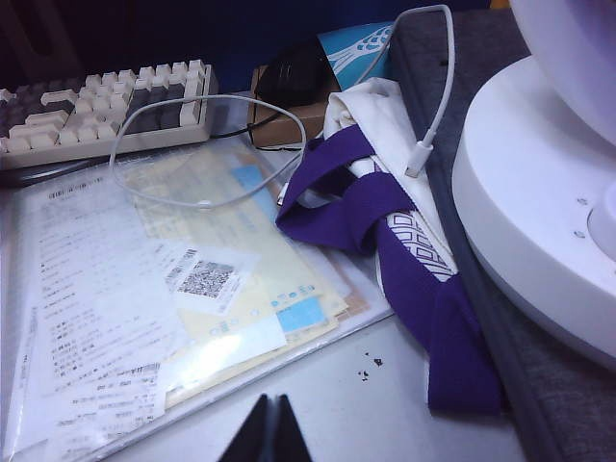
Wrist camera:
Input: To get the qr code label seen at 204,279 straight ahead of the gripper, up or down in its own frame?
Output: down
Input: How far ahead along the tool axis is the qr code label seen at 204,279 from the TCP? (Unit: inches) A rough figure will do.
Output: about 7 in
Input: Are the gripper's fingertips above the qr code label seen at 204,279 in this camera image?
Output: no
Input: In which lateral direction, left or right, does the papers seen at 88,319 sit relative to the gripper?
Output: left
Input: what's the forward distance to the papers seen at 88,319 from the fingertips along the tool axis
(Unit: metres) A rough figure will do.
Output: about 0.14 m
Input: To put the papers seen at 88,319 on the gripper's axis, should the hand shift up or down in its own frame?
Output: down
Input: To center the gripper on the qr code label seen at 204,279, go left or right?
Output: left
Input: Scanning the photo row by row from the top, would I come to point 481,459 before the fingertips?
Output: no
